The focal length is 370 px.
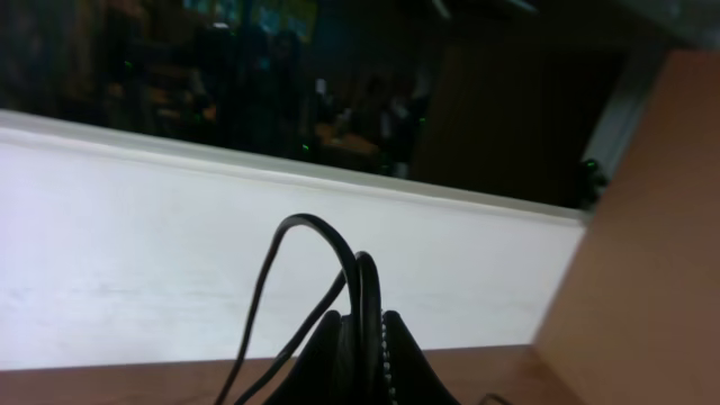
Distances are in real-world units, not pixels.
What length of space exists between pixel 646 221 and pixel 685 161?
13.3 cm

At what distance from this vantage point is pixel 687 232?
67.7 centimetres

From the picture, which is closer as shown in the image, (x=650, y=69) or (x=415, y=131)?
(x=415, y=131)

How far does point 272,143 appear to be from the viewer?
65.6 cm

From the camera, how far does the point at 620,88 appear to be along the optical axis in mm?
817

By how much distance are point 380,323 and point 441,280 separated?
719mm

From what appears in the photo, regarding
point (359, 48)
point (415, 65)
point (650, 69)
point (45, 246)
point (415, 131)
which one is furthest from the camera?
point (650, 69)

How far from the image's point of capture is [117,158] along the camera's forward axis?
0.471m

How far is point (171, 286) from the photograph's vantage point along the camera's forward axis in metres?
0.563

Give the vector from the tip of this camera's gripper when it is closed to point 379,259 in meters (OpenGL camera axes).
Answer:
(0.033, -0.072, -0.595)

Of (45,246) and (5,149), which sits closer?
(5,149)

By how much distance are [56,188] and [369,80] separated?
19.61 inches

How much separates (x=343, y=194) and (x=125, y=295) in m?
0.365

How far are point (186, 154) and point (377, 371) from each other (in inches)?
19.93

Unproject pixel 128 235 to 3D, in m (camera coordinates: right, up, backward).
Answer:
(-0.331, -0.046, -0.512)

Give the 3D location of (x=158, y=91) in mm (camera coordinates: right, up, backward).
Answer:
(-322, 175, -571)

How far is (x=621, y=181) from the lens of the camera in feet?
2.610

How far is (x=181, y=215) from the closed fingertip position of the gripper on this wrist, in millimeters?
505

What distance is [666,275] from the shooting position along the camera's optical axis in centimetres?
70.4

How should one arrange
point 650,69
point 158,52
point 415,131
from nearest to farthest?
point 158,52, point 415,131, point 650,69

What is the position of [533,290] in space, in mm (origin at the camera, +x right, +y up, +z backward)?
(423, -218, -901)

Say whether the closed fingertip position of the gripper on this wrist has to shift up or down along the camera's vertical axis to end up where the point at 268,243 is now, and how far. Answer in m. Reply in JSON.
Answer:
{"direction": "down", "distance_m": 0.032}

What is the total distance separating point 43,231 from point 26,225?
0.018 metres

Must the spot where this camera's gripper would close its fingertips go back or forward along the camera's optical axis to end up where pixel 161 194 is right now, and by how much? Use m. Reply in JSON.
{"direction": "forward", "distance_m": 0.411}

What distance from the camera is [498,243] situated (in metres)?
0.792

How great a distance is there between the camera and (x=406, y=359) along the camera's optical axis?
67mm

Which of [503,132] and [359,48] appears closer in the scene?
[359,48]
